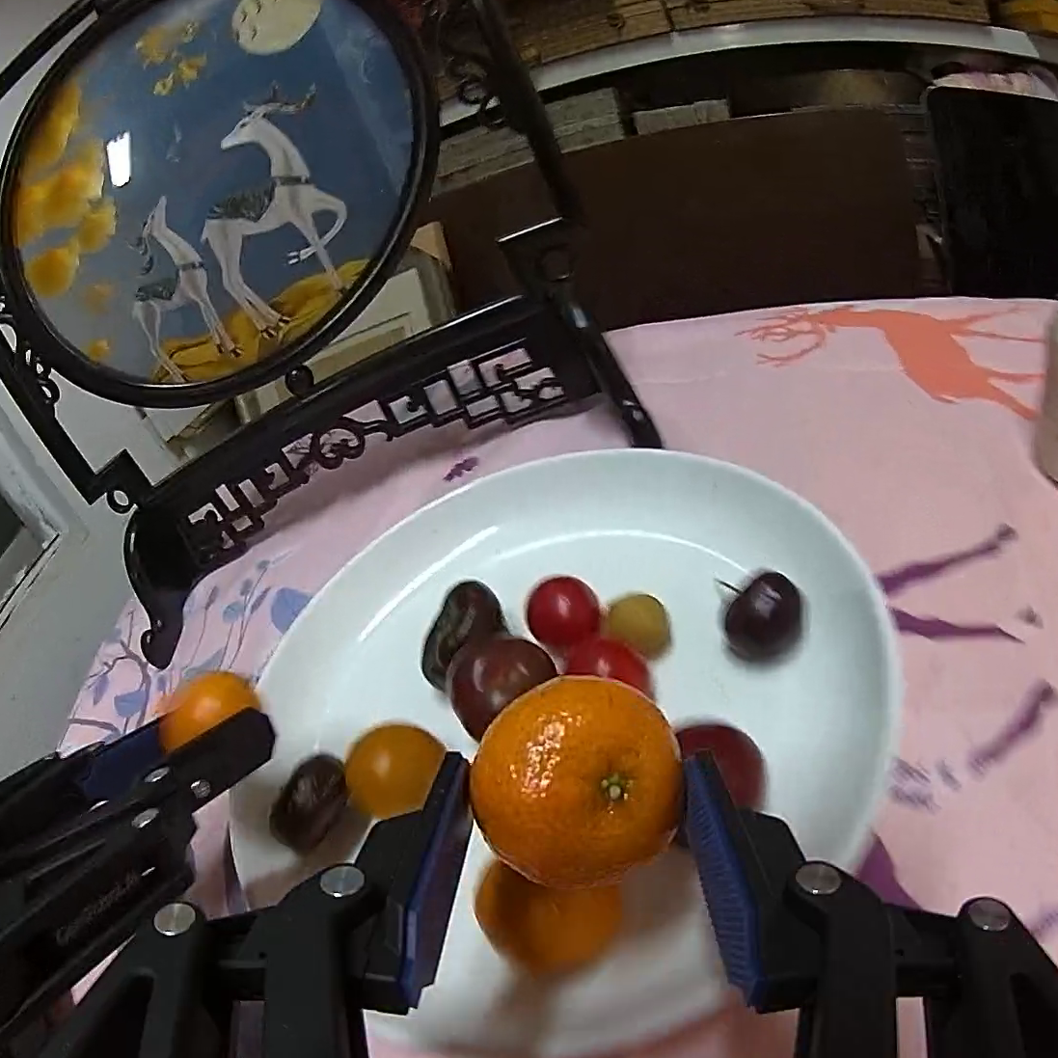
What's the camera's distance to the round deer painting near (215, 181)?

22.5 cm

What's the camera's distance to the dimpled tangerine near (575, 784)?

10.4 cm

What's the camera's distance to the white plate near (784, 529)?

22.0 cm

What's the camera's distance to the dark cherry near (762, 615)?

19.5 cm

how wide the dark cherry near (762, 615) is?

2.9 cm

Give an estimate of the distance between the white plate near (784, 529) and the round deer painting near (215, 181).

36.6 cm

